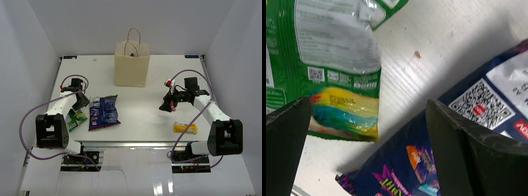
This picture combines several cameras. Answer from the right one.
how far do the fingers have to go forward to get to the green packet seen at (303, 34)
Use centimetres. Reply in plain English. The axial distance from the jaws to the green packet seen at (303, 34) is 2.8 centimetres.
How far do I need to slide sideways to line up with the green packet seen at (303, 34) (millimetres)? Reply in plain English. The arm's lateral step to align the jaws with the green packet seen at (303, 34) is 39 millimetres to the left.
